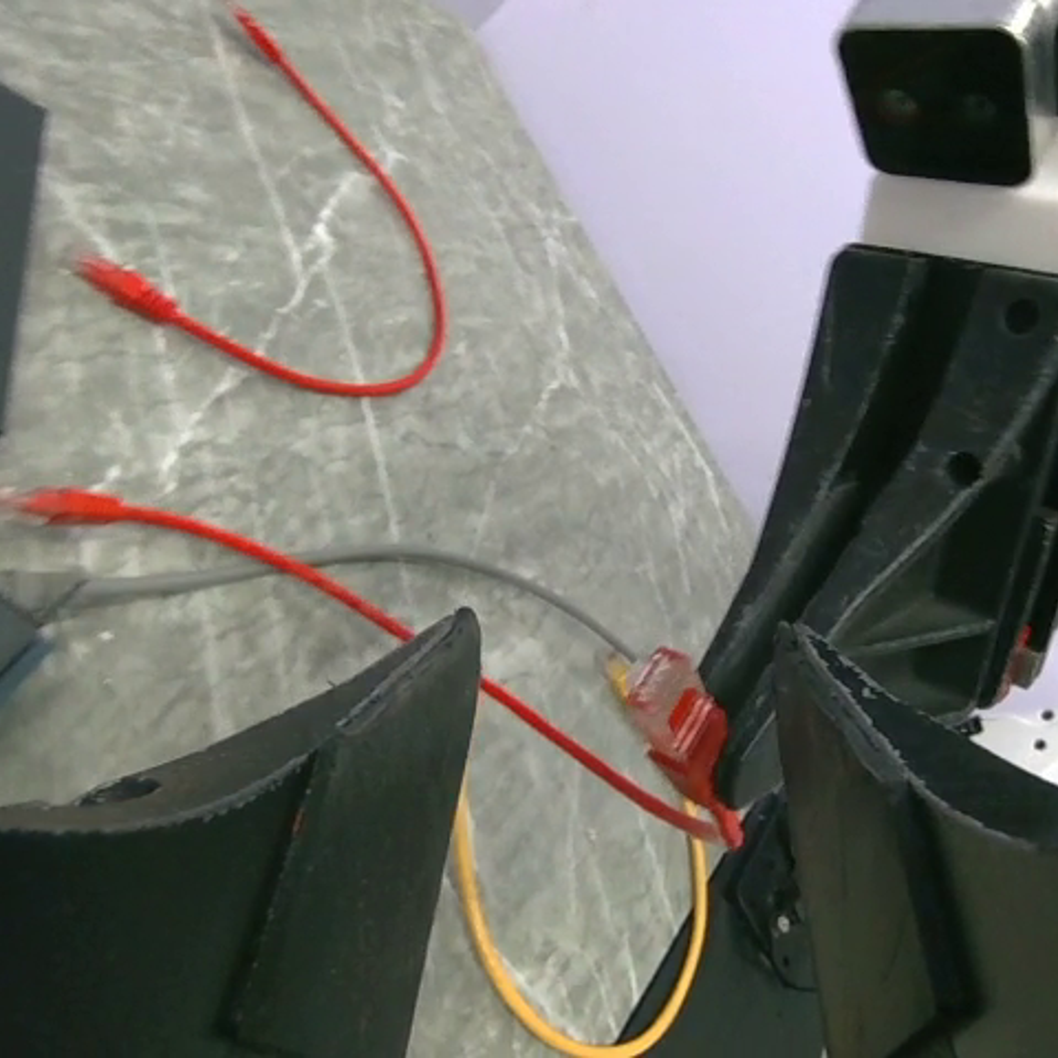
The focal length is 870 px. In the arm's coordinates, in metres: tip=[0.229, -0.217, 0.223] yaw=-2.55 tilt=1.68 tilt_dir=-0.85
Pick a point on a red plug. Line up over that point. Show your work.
Red plug: at (673, 710)
Where the gripper would land: (60, 955)
Offset right in the image ≈ 0.015 m
Offset up in the image ≈ -0.006 m, after correcting for the viewing angle (in raw pixels, the point is above the landing spot)
Image right, in the arm's axes = (cos(yaw), sin(yaw)) = (cos(-2.55), sin(-2.55)) = (-0.830, -0.558)
Image up, in the arm's axes = (-sin(yaw), cos(yaw)) = (0.558, -0.830)
Move = offset right · image right + offset up · image up = 0.015 · (-0.830, -0.558) + (-0.006) · (0.558, -0.830) = (-0.016, -0.003) m
Target = tip + move = (0.229, -0.217) + (-0.016, -0.003) = (0.213, -0.220) m
Distance to move = √((-0.016)² + (-0.003)²) = 0.016 m
Lined up already (within 0.02 m)? 0.016 < 0.02, so yes
